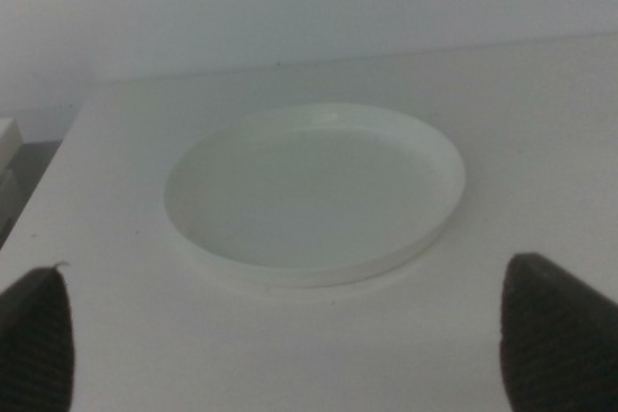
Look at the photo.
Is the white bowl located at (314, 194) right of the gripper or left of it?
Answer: Right.
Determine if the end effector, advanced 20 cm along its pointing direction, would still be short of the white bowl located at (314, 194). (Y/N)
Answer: Y.
